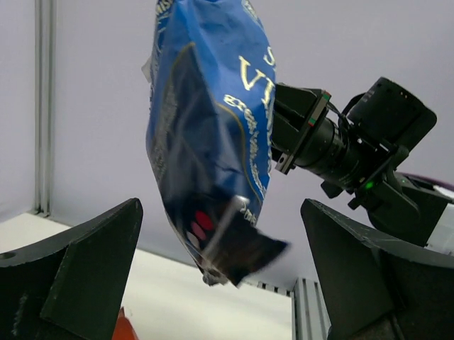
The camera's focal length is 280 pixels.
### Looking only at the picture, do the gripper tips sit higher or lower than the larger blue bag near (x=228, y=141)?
Lower.

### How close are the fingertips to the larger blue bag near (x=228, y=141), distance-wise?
Around 8.9 centimetres.

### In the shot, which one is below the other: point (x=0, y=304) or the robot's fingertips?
Point (x=0, y=304).

